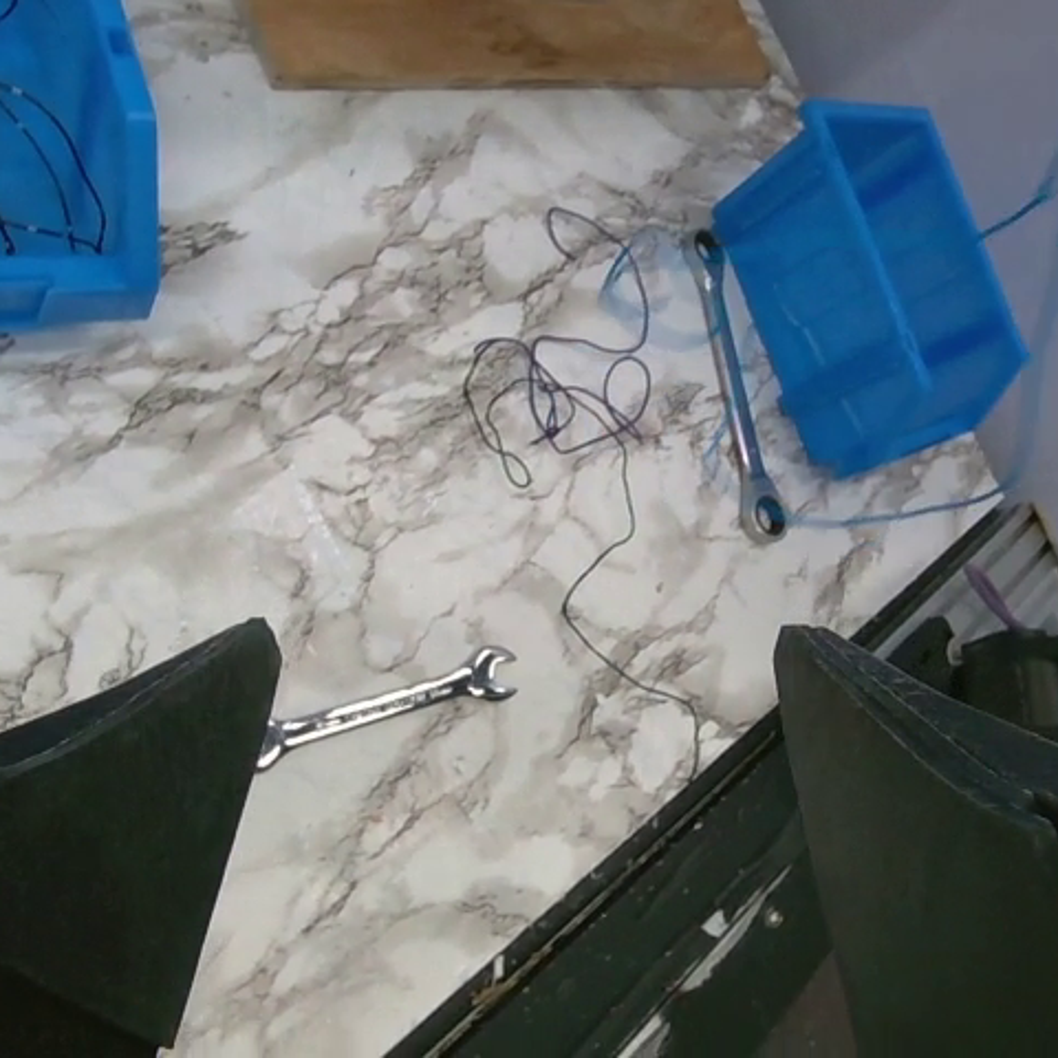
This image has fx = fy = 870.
In the frame, is the wooden board at x=314, y=42 to the right or to the left of the blue bin at x=882, y=320? left
If the fingers spread to 8 cm, is the blue bin at x=882, y=320 narrow enough for them? True or false? False
Camera directions only: what left/right, up/down and forward/back move takes the longer wrench at x=761, y=505 to the wooden board at x=314, y=42? (Unit: centimeters) Positive means right and down and forward. -27.3, -25.2, -11.9
Where is the wooden board at x=314, y=42 vertically in the frame compared to the blue bin at x=882, y=320, up or down? up
